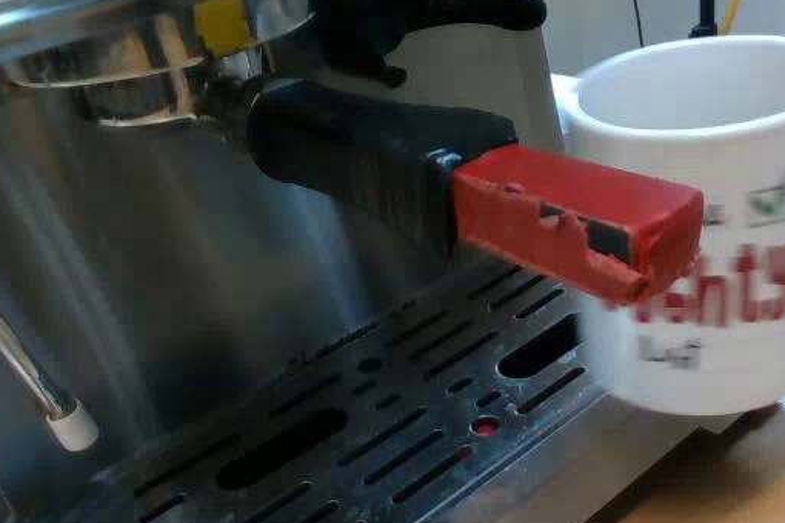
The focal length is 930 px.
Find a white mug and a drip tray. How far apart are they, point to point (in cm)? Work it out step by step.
White mug: pixel (776, 351), depth ≈ 30.7 cm
Drip tray: pixel (354, 480), depth ≈ 32.4 cm
Difference in the image plane ≈ 14.7 cm
Depth difference = 32.4 - 30.7 = 1.7 cm
Straight-line distance = sqrt(difference in the image plane^2 + depth difference^2) = sqrt(14.7^2 + 1.7^2) = 14.8 cm
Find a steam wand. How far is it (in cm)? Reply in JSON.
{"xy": [13, 359], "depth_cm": 30.5}
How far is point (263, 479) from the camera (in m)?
0.333
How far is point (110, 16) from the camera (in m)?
0.193
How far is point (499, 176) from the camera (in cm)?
17.8
